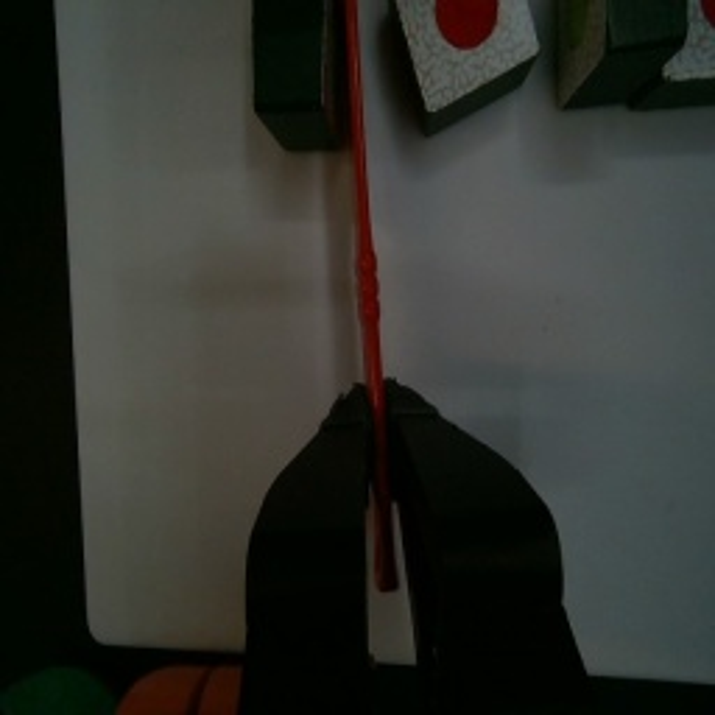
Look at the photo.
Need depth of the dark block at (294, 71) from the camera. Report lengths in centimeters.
The dark block at (294, 71) sits about 11.5 centimeters away.

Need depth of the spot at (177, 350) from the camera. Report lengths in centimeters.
The spot at (177, 350) sits about 16.0 centimeters away.

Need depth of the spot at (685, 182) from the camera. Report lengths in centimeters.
The spot at (685, 182) sits about 13.9 centimeters away.

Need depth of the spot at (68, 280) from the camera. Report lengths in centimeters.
The spot at (68, 280) sits about 16.2 centimeters away.

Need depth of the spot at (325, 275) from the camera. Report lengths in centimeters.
The spot at (325, 275) sits about 15.2 centimeters away.

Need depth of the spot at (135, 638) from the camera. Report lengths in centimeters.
The spot at (135, 638) sits about 17.2 centimeters away.

